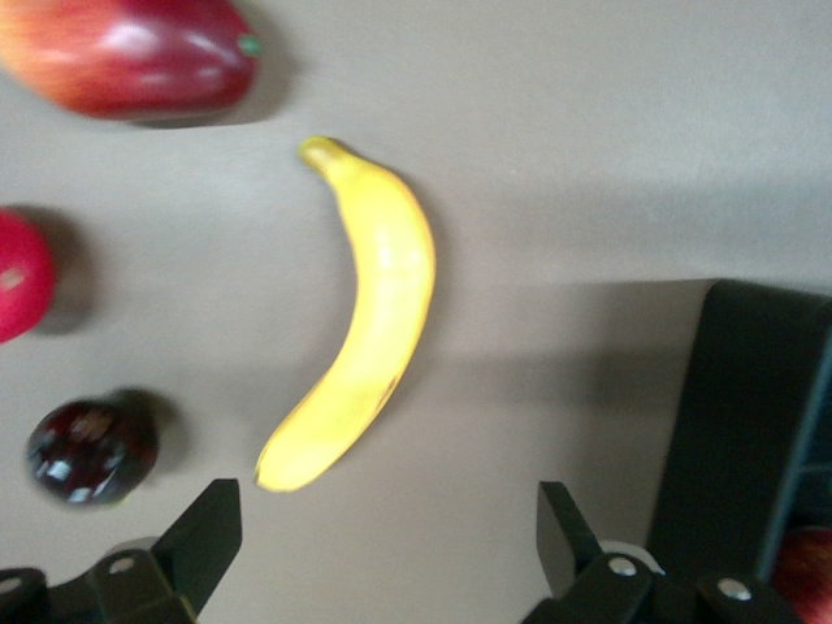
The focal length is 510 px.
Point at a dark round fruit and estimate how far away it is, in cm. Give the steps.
Location: (85, 449)
Edge pixels: (92, 401), (92, 505)
Size in the image = 505 - 401 = 104 px
Actual size ~ 5.4 cm
Depth = focal length * actual size / size in the image = 510 * 5.4 / 104 = 26.5 cm
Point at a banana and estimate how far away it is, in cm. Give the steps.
Location: (364, 325)
Edge pixels: (333, 463), (374, 163)
Size in the image = sqrt((374 - 333)**2 + (463 - 163)**2) = 303 px
Actual size ~ 15.7 cm
Depth = focal length * actual size / size in the image = 510 * 15.7 / 303 = 26.4 cm
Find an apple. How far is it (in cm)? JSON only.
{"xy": [807, 572], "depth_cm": 24.7}
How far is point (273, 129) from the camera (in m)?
0.261
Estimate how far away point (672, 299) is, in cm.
26.7
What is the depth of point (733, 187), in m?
0.251
